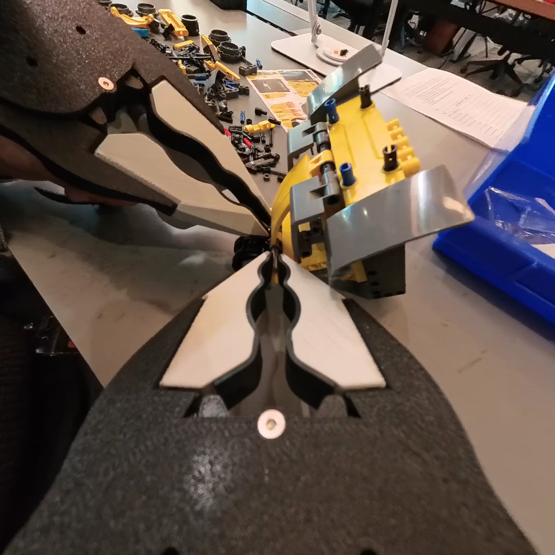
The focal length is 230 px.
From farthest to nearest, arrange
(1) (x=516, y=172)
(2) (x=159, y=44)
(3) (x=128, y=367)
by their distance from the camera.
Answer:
(2) (x=159, y=44), (1) (x=516, y=172), (3) (x=128, y=367)

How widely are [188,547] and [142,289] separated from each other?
0.166 m

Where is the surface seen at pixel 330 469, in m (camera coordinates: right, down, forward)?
(0.010, 0.037, 0.045)

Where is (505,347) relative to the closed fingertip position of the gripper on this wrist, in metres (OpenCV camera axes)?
(0.184, 0.071, 0.036)

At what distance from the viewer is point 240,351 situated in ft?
0.241

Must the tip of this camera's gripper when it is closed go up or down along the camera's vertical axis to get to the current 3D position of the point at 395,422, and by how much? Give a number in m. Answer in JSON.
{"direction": "down", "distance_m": 0.050}

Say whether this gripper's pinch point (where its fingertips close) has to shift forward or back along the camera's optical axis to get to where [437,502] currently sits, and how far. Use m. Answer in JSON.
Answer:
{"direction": "back", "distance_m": 0.111}

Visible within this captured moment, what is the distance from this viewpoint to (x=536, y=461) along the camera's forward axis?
150 millimetres

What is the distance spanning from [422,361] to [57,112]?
253 mm

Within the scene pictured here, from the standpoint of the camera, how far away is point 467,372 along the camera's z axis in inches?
6.87

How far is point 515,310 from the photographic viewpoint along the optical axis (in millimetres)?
208

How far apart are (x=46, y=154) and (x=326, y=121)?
136 millimetres

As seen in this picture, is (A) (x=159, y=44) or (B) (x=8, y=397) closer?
(B) (x=8, y=397)

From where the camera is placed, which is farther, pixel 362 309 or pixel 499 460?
pixel 499 460

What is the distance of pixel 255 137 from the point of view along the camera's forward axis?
281 millimetres

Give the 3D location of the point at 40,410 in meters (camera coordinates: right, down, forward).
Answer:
(-0.189, 0.106, 0.186)

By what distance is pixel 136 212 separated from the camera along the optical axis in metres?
0.209

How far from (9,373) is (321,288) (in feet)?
0.781

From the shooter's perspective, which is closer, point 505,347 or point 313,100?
point 313,100

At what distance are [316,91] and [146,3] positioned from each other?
559mm

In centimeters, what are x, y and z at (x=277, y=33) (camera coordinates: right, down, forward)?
(0.1, -50.7, 48.4)

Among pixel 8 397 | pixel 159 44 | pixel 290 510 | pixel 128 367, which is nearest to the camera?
pixel 290 510

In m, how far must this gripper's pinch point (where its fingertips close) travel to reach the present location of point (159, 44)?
0.453

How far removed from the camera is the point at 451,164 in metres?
0.317

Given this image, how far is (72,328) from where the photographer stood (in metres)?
0.154

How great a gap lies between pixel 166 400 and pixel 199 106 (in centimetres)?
15.9

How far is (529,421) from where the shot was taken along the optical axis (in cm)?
16.2
